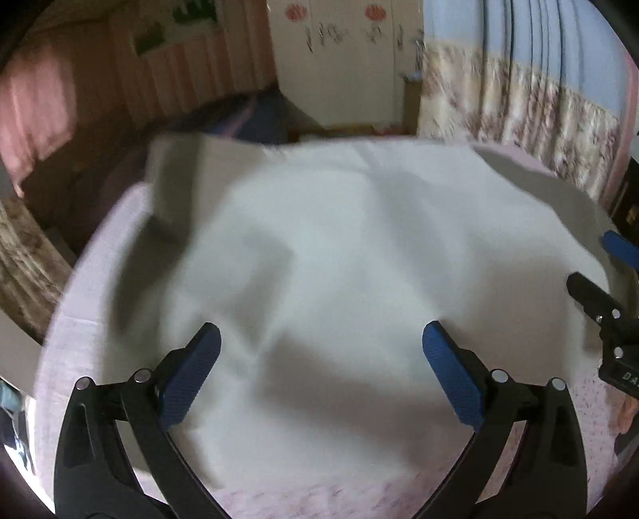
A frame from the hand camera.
Prompt: What's the range from the camera to the surface at column 482, row 123? In cm, please. Say it as you would aloud.
Response: forty-three centimetres

Prompt: The surface at column 365, row 48 — depth? In cm, please. Say it as you would aloud.
Response: one hundred seventy-three centimetres

Prompt: Distance of the surface at column 159, row 102 from the lens? In cm, please. Say it as you would aloud.
Response: two hundred twenty-one centimetres

Prompt: Q: distance between the surface at column 183, row 87 and the surface at column 263, row 86? In cm, please. Say it as you would aloud.
Response: one hundred four centimetres

Prompt: The surface at column 183, row 87 and the surface at column 217, row 171: which of them is farther from the lens?
Response: the surface at column 183, row 87

Prompt: how far away is the surface at column 263, row 86 from the camera in this shot
In cm, please. Say it as you would aloud.
Response: two hundred thirty-nine centimetres

Prompt: Say the depth of the surface at column 258, row 58. In cm, please. Say it as you would aloud.
Response: two hundred eleven centimetres

